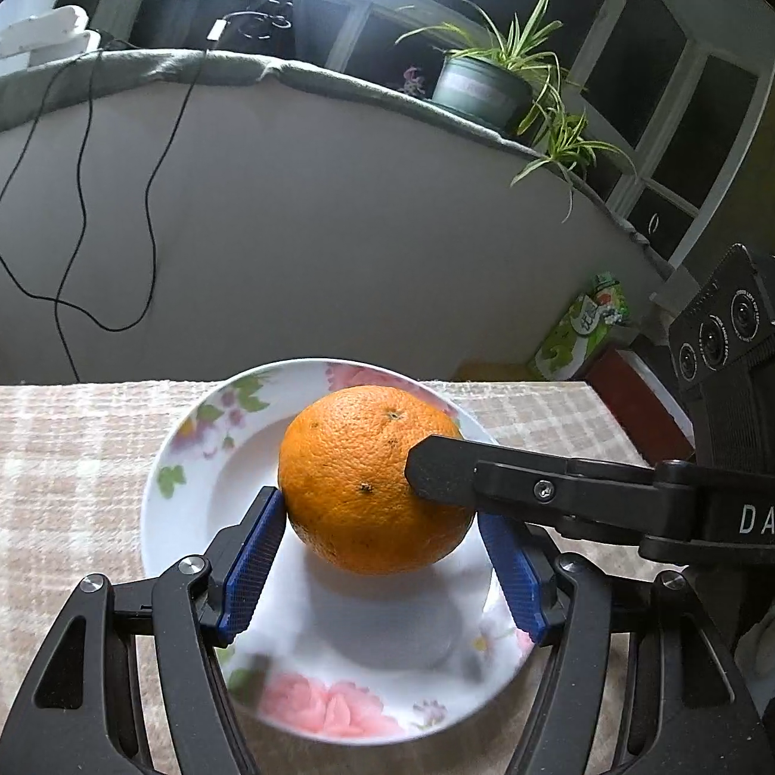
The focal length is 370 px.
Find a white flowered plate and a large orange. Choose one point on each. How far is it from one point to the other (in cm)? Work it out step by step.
White flowered plate: pixel (344, 657), depth: about 11.4 cm
Large orange: pixel (354, 510), depth: about 10.2 cm
Difference in the image plane: about 6.8 cm
Depth difference = 11.4 - 10.2 = 1.2 cm
Straight-line distance = sqrt(difference in the image plane^2 + depth difference^2) = sqrt(6.8^2 + 1.2^2) = 6.9 cm
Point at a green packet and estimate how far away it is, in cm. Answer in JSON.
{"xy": [596, 310], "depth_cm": 69.0}
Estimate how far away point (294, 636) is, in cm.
11.5
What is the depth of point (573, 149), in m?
0.317
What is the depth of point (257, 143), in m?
0.318
